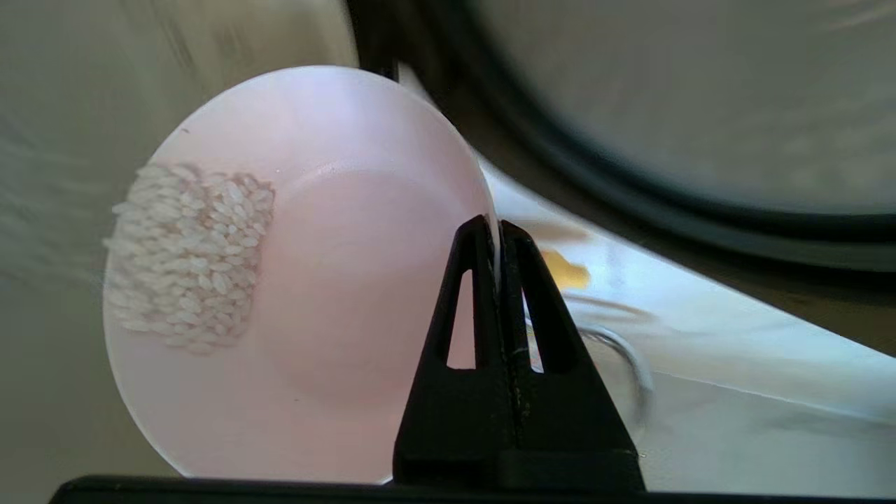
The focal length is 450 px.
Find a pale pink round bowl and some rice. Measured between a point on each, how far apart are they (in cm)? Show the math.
Pale pink round bowl: at (278, 408), depth ≈ 17.0 cm
Rice: at (194, 218), depth ≈ 16.6 cm
Difference in the image plane ≈ 7.8 cm
Depth difference = 17.0 − 16.6 = 0.4 cm
Distance = √(difference in the image plane² + depth difference²) = √(7.8² + 0.4²) = 7.8 cm
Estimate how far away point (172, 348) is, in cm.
16.2
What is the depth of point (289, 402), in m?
0.173
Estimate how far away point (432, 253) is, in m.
0.166
